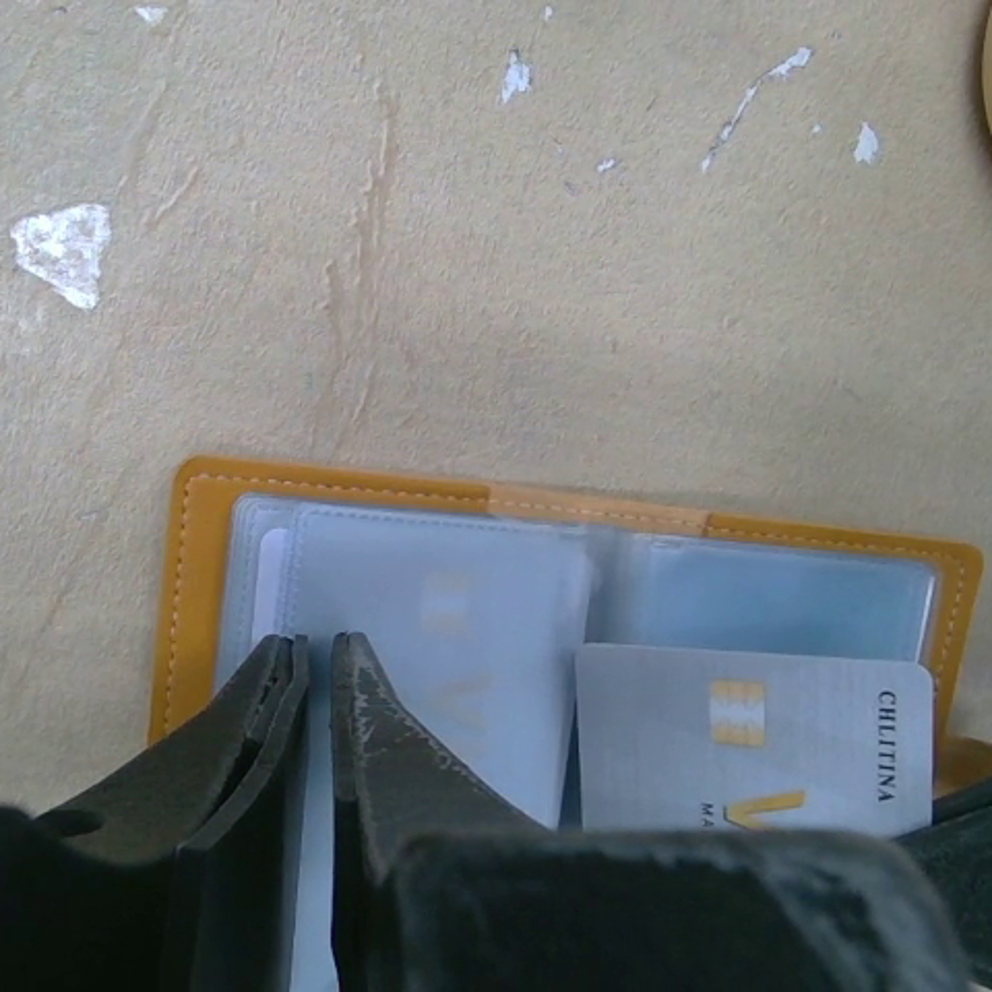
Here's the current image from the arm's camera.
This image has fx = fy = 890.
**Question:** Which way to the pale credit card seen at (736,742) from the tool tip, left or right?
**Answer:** right

